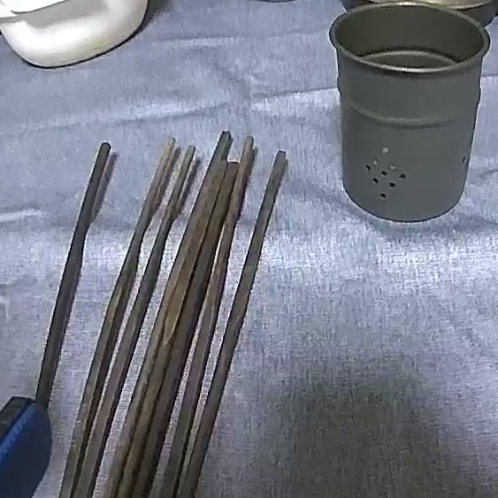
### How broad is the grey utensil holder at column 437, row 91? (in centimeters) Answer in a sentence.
A grasp on the grey utensil holder at column 437, row 91 requires a jaw opening of about 6.9 centimeters.

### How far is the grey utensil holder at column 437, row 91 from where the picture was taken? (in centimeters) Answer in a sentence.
The grey utensil holder at column 437, row 91 lies at roughly 23.6 centimeters from the camera.

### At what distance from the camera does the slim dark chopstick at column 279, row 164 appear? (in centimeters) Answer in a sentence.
The camera is separated from the slim dark chopstick at column 279, row 164 by 34.1 centimeters.

